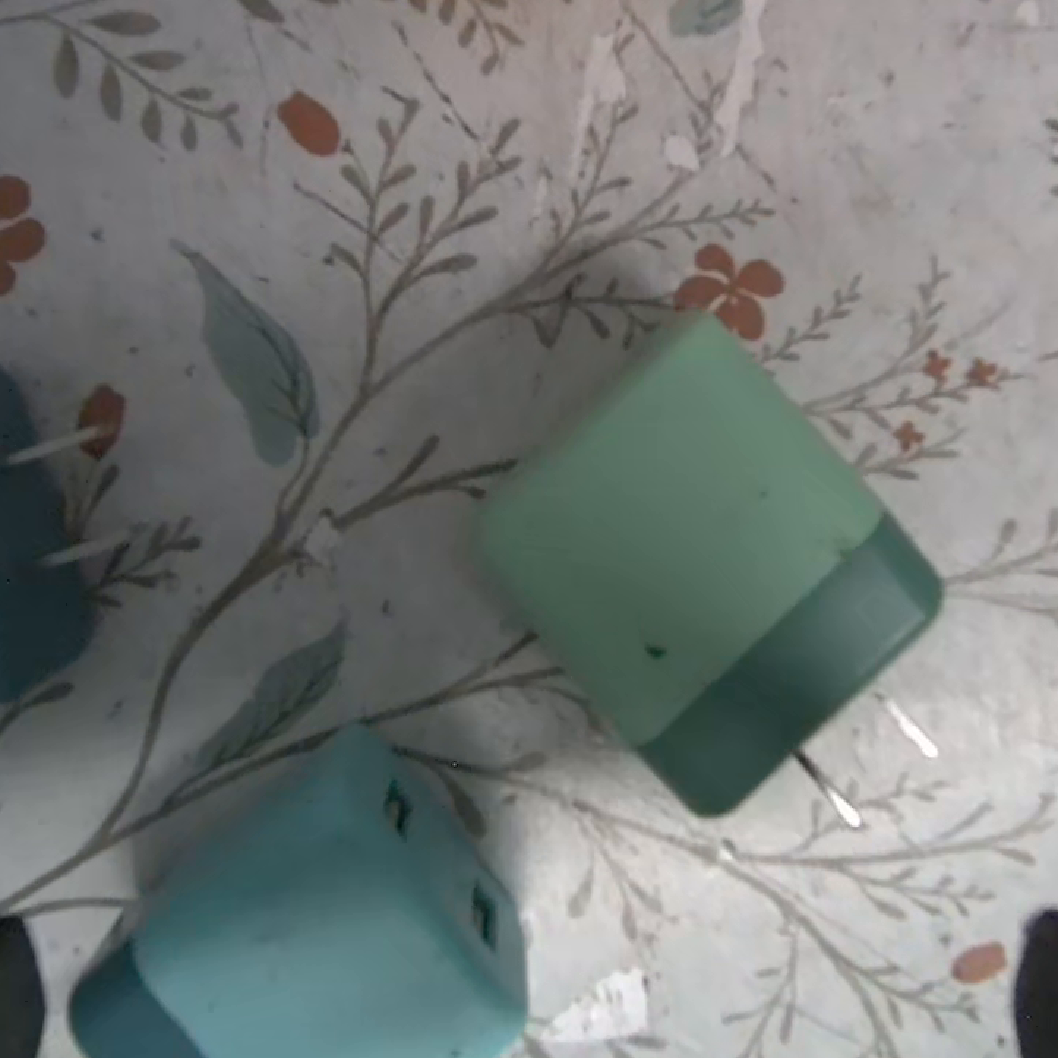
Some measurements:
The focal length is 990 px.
To grasp the plug @ (703, 550), the gripper must open about 4.0cm.
As far as I can tell, the teal cube-shaped plastic plug @ (297, 991) is 11.6cm from the camera.
The Euclidean distance from the teal cube-shaped plastic plug @ (297, 991) to the plug @ (703, 550) measures 6.8cm.
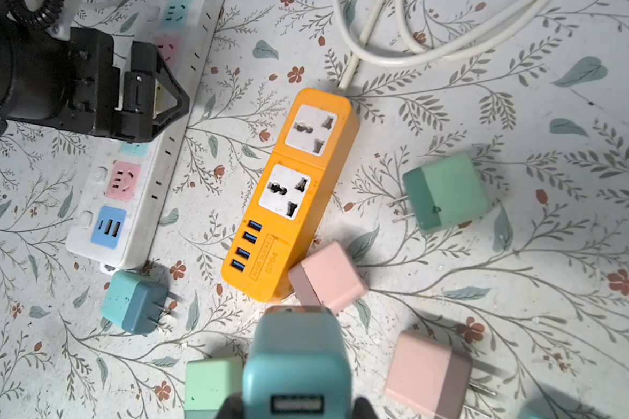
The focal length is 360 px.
To grasp the orange power strip @ (294, 193), the gripper must open about 5.6cm.
As far as I can tell, the orange power strip @ (294, 193) is 27.4cm from the camera.
The Euclidean distance from the bench @ (582, 232) to the plug @ (426, 377) measures 13.3cm.
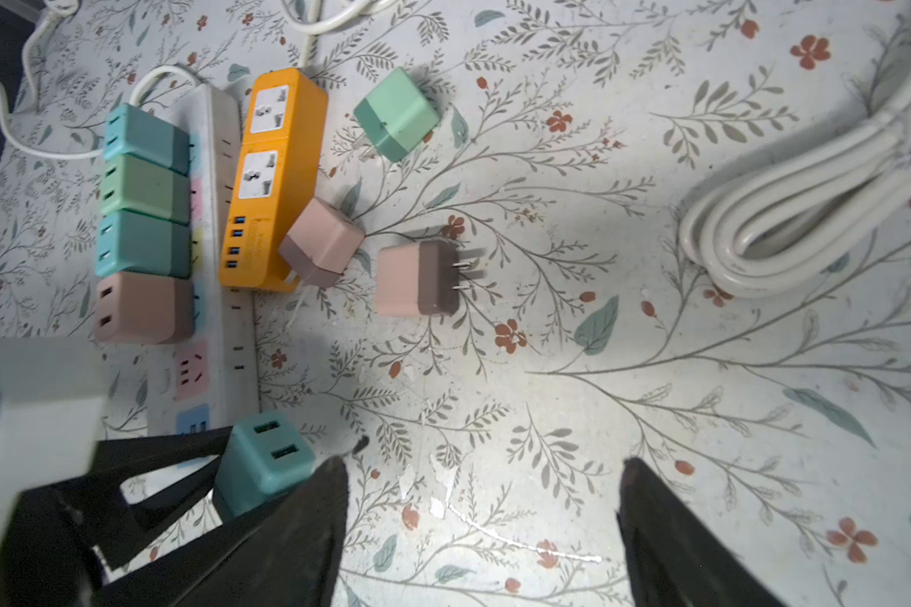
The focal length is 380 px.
To grasp the mint green plug @ (395, 112), the gripper must open about 4.5cm.
As far as I can tell, the white power strip @ (225, 127) is 33.2cm from the camera.
The Euclidean distance from the white power strip @ (225, 127) to the mint green plug @ (395, 112) measures 18.8cm.
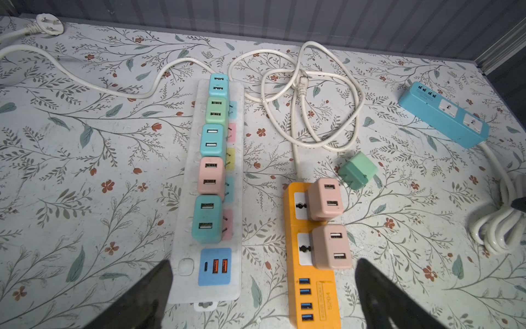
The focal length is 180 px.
To grasp the loose mint plug @ (356, 170), the gripper must open about 5.0cm.
As far as I can tell, the loose mint plug @ (356, 170) is 28.4cm from the camera.
The Euclidean distance from the orange power strip @ (291, 222) to the white power strip @ (182, 199) measures 13.8cm.
